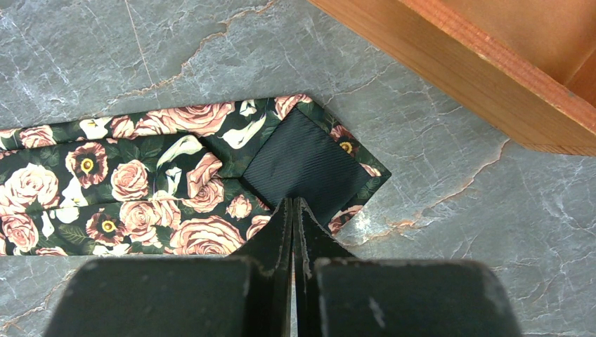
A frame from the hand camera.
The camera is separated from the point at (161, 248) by 0.16 m.
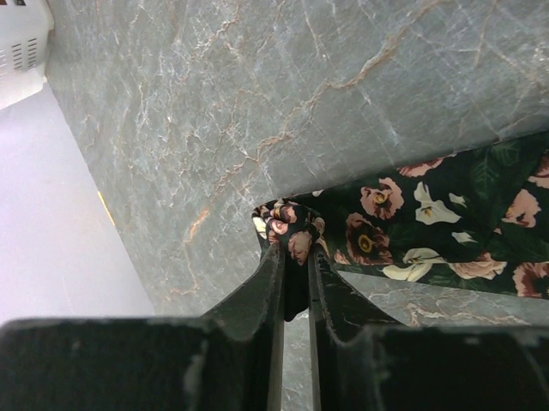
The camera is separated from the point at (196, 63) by 0.19 m.
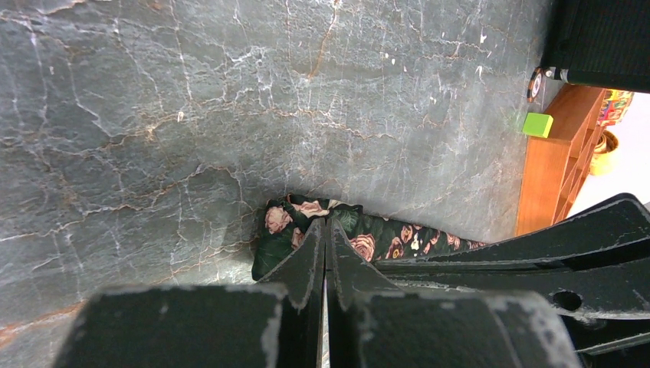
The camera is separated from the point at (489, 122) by 0.32 m.
